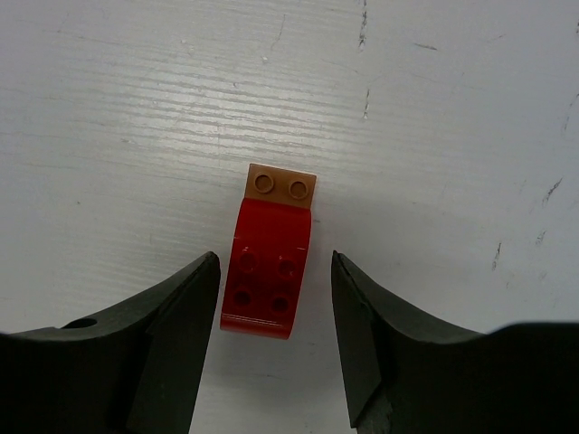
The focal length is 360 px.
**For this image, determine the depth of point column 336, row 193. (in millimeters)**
Roughly 176 millimeters from the viewpoint.

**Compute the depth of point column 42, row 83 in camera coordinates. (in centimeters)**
Approximately 16.2 centimeters.

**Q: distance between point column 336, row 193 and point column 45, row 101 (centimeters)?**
It comes to 14.4 centimeters.

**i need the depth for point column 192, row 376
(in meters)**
It's about 0.111 meters away.

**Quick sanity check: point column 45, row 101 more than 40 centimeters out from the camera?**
no

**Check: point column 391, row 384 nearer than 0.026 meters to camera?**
no

